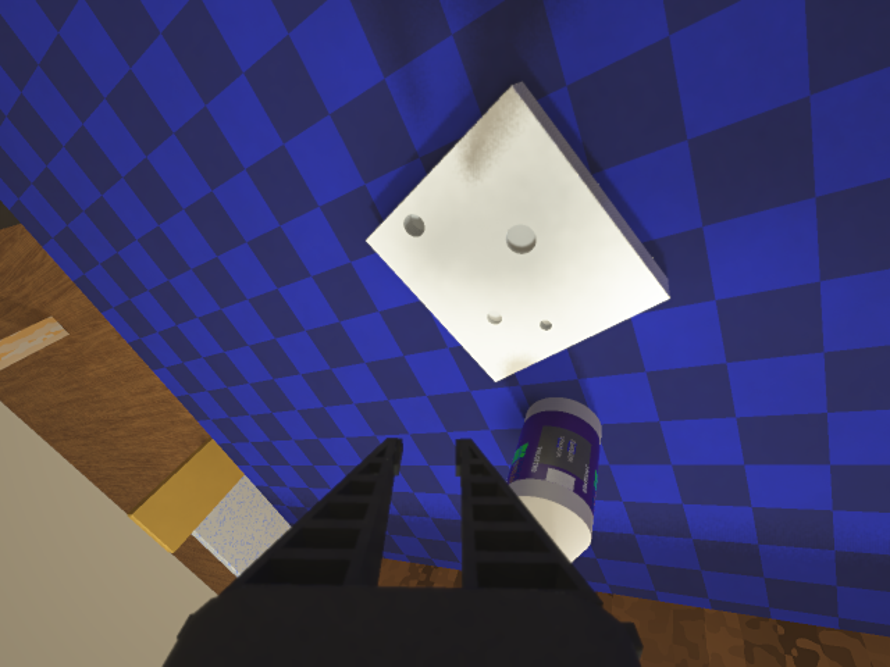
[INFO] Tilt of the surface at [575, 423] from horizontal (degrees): 90°
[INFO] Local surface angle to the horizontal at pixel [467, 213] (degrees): 0°
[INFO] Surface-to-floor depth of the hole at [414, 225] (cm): 1.2 cm
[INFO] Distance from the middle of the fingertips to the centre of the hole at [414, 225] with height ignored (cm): 7.2 cm
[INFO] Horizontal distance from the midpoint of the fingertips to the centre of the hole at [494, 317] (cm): 1.5 cm
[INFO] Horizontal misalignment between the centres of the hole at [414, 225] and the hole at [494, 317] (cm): 7.8 cm
